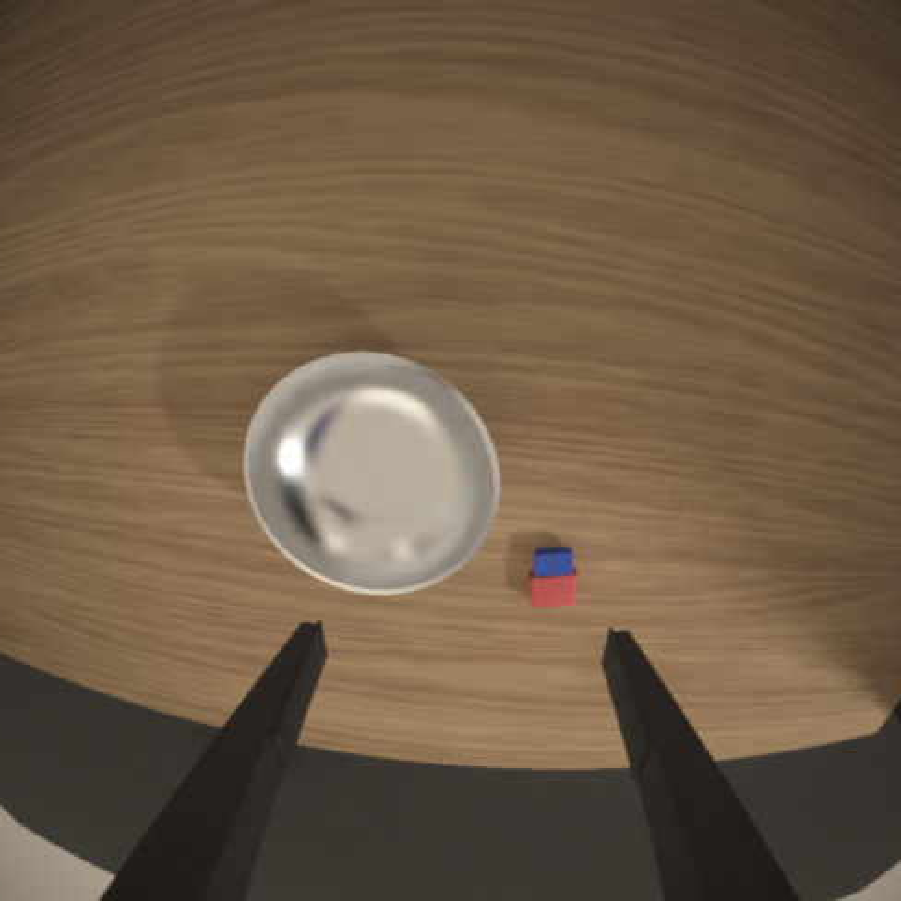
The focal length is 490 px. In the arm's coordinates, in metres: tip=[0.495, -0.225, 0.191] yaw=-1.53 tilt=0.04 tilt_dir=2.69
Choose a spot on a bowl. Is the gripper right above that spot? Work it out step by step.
Bowl: at (372, 473)
Where the gripper would land: (475, 452)
Error right in the picture ≈ -0.056 m
Error up in the picture ≈ -0.019 m
Picture right, in the arm's axes = (cos(yaw), sin(yaw)) = (cos(-1.53), sin(-1.53)) = (0.041, -0.999)
Picture up, in the arm's axes = (-sin(yaw), cos(yaw)) = (0.999, 0.041)
Move = error right · picture right + error up · picture up = -0.056 · (0.041, -0.999) + (-0.019) · (0.999, 0.041) = (-0.021, 0.055) m
New position = tip + move = (0.495, -0.225) + (-0.021, 0.055) = (0.474, -0.170) m
Length of the move = √((-0.021)² + 0.055²) = 0.059 m
Lined up (within 0.02 m)? 0.059 ≥ 0.02, so no
